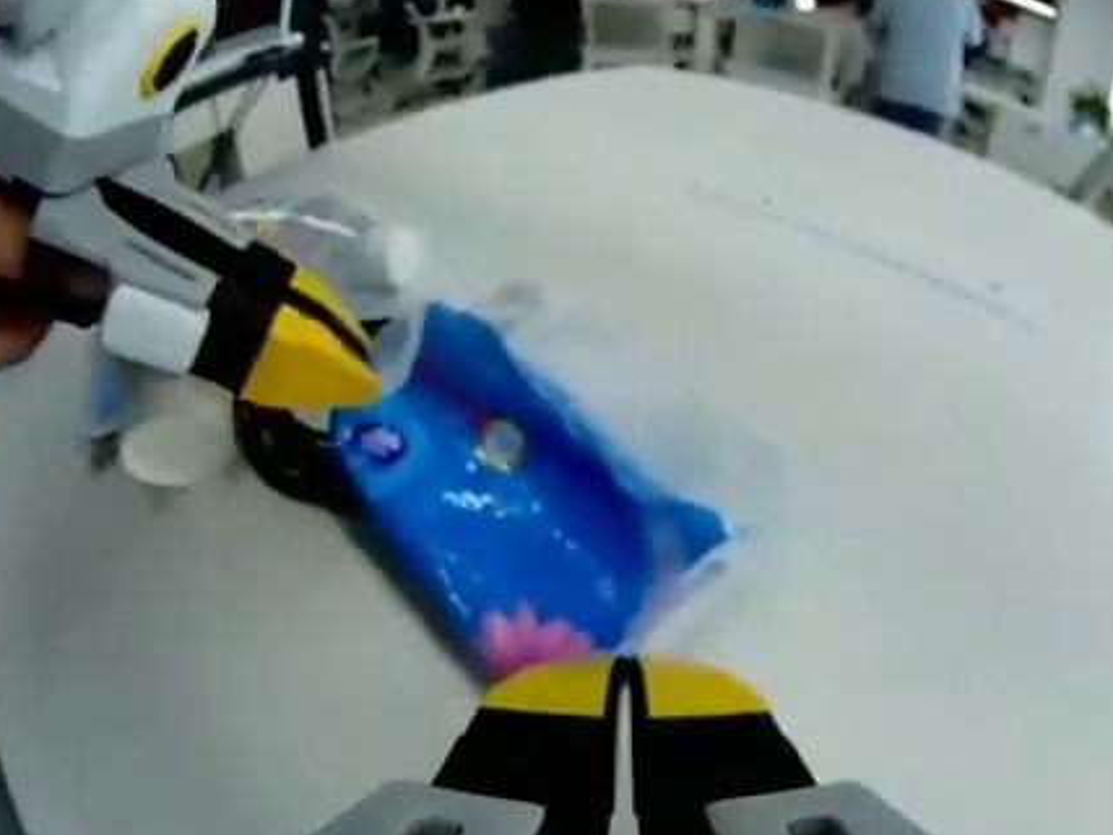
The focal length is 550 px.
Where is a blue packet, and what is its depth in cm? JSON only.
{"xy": [542, 544], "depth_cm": 16.0}
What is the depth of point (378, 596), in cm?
16.3
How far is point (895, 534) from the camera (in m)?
0.19
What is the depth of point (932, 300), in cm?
31.6
